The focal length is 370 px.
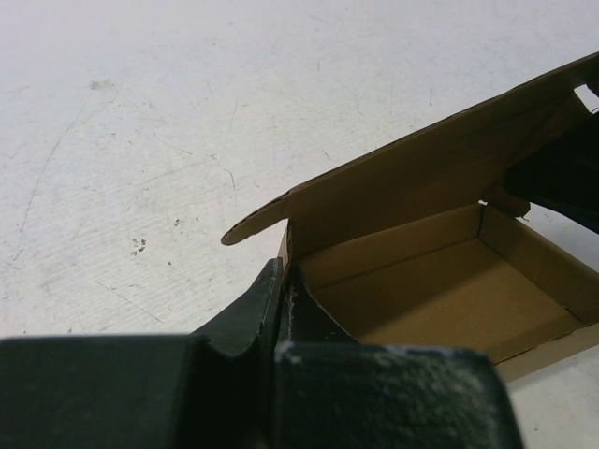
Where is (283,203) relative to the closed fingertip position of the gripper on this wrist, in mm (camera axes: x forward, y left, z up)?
(-22, 0, 26)

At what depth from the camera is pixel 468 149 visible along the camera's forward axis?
14.8 cm

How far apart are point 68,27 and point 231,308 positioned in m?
0.40

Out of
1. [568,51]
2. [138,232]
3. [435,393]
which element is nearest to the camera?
[435,393]

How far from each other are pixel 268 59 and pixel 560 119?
0.811 feet

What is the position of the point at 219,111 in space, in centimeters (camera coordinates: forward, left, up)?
(28.4, 6.0, 9.0)

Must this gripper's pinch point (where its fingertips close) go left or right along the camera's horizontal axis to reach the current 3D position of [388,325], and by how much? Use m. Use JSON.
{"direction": "right", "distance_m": 0.049}

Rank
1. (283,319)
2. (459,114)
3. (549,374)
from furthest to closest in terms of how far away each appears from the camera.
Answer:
(549,374)
(459,114)
(283,319)

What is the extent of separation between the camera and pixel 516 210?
0.18 metres

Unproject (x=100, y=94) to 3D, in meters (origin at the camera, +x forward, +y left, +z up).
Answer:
(0.297, 0.161, 0.110)

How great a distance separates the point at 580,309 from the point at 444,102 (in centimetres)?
18.6

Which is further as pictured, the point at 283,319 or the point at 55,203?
the point at 55,203

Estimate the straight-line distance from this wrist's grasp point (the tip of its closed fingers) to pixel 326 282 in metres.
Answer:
0.04

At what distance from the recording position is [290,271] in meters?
0.13

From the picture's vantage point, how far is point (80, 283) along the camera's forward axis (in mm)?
202

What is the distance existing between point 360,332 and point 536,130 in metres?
0.12

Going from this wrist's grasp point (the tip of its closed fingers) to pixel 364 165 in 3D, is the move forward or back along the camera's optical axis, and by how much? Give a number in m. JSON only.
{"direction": "back", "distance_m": 0.019}

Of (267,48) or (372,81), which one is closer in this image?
(372,81)

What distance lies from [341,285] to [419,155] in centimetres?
7.9

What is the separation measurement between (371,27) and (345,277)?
280 millimetres

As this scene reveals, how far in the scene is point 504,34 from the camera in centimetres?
35.0

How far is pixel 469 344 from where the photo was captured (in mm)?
167

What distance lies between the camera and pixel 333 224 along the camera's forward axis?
16.1 cm

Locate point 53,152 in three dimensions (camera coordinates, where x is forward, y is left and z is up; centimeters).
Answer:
(25.9, 17.3, 5.4)

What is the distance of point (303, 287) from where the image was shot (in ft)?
0.37

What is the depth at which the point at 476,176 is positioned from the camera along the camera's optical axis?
0.17 metres

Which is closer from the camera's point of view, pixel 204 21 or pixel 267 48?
pixel 267 48
